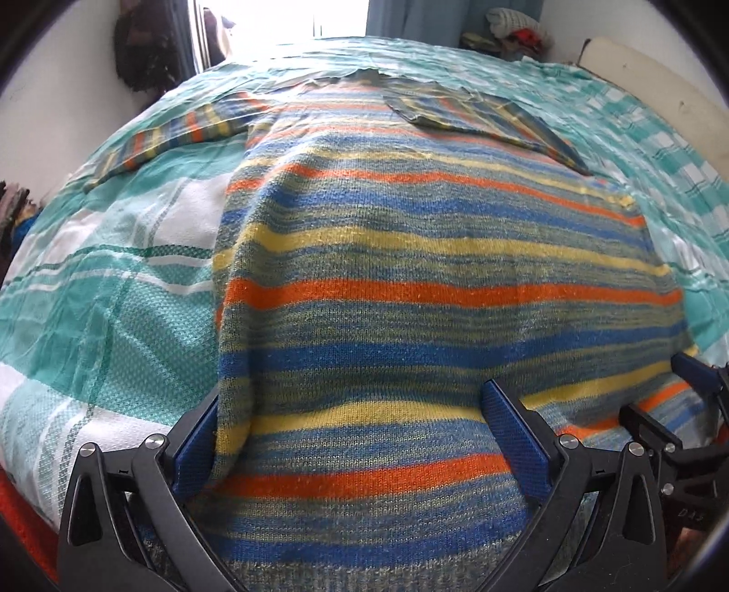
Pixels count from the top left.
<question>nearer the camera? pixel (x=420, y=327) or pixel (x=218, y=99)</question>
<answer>Pixel (x=420, y=327).</answer>
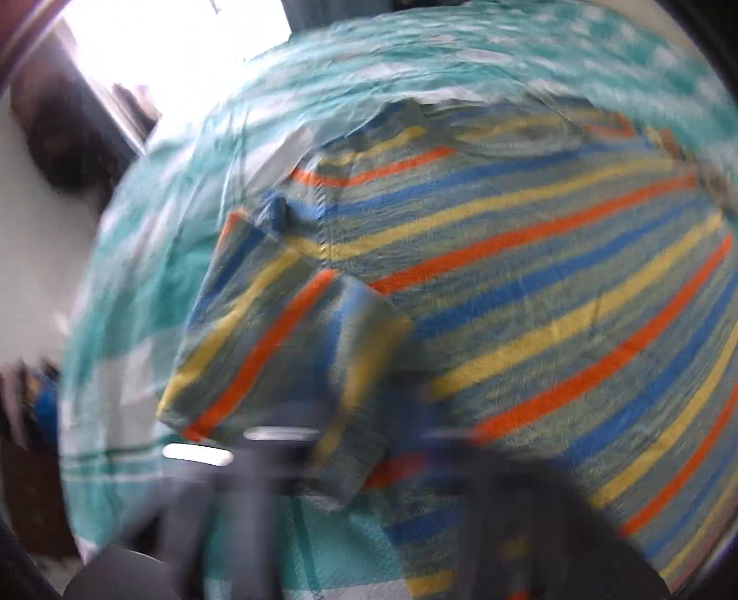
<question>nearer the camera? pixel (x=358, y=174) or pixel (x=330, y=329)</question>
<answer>Pixel (x=330, y=329).</answer>
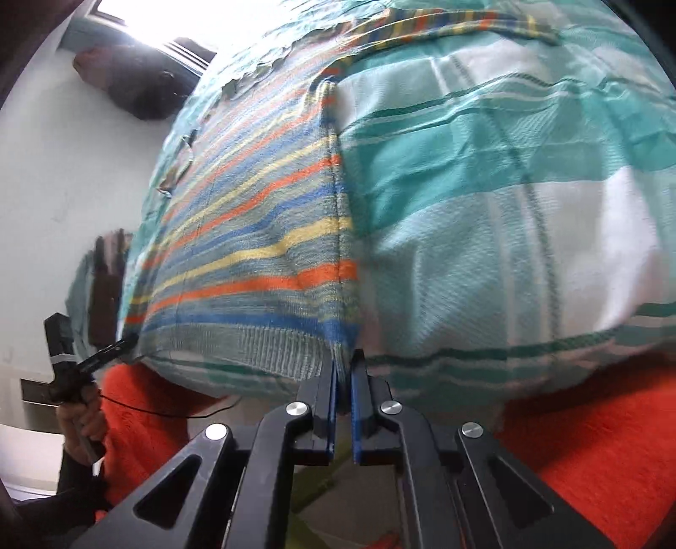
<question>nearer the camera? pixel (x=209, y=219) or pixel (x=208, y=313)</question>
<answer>Pixel (x=208, y=313).</answer>
